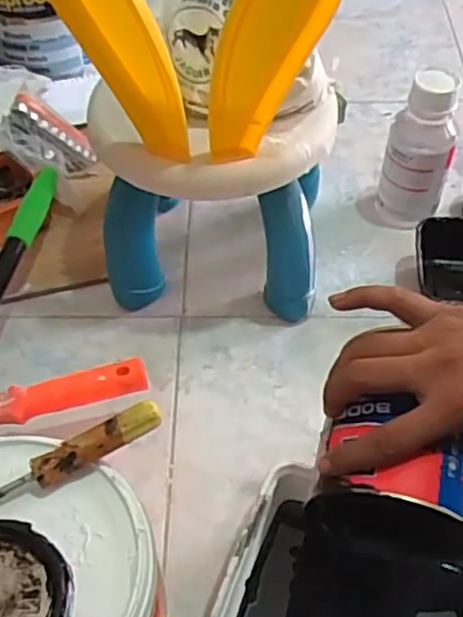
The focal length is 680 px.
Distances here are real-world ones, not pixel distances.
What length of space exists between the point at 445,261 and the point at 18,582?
58.7 centimetres

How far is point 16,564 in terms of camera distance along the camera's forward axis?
379 mm

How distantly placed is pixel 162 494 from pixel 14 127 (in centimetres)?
46.4

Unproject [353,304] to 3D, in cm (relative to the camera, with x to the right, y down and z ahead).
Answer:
(7.9, -0.2, 44.5)

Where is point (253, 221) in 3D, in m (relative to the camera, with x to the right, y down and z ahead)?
(0.026, -0.100, 0.819)

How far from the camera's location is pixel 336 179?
89.1cm

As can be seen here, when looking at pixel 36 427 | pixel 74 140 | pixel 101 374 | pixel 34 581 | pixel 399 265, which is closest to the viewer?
pixel 34 581

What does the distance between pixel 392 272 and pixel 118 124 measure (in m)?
0.346

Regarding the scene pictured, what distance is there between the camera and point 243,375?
2.281ft

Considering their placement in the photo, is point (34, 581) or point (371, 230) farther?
point (371, 230)

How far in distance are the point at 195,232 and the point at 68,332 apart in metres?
0.195

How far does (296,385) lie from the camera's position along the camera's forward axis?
2.243 feet

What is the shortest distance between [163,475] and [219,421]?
0.078m

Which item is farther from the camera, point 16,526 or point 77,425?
point 77,425

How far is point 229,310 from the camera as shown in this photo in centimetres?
75.4

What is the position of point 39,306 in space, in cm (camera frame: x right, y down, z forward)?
(-21.1, -0.1, 75.8)

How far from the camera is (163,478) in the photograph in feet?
2.040

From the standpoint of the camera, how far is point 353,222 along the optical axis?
32.84 inches

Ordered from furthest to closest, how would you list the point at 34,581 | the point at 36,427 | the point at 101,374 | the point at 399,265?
the point at 399,265 > the point at 36,427 > the point at 101,374 > the point at 34,581

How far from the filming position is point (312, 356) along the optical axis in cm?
70.9

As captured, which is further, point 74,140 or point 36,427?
point 74,140

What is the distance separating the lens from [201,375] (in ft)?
2.285

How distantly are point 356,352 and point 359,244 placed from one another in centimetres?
40.9
